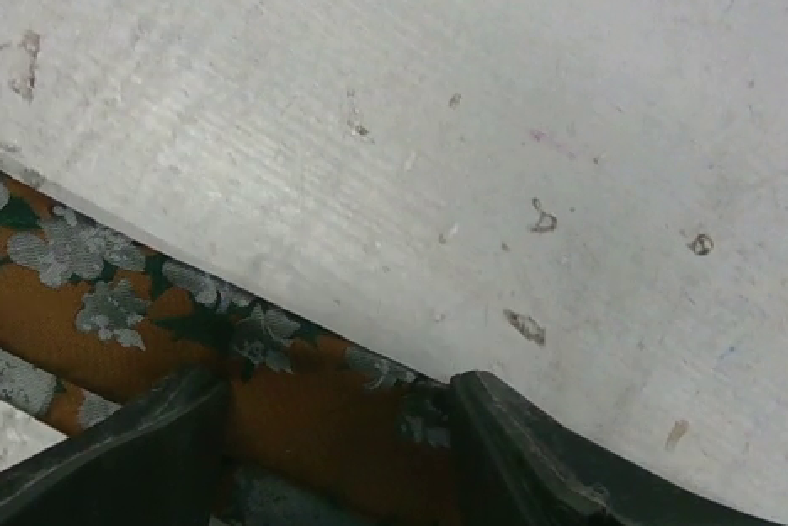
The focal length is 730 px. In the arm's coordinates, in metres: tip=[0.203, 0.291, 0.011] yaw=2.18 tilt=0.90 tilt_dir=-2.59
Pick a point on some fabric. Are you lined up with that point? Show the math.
Fabric: at (24, 294)
Spot straight below the gripper: (331, 379)
Offset right in the image ≈ -0.063 m
Offset up in the image ≈ 0.017 m
Image right, in the arm's axes = (cos(yaw), sin(yaw)) = (cos(2.18), sin(2.18)) = (-0.572, 0.820)
Image up, in the arm's axes = (-sin(yaw), cos(yaw)) = (-0.820, -0.572)
Move = offset right × image right + offset up × image up = -0.063 × (-0.572, 0.820) + 0.017 × (-0.820, -0.572) = (0.022, -0.061) m
Goal = tip + move = (0.203, 0.291) + (0.022, -0.061) = (0.225, 0.230) m
Distance to move = √(0.022² + (-0.061)²) = 0.065 m
Lined up (within 0.02 m)? 0.065 ≥ 0.02, so no
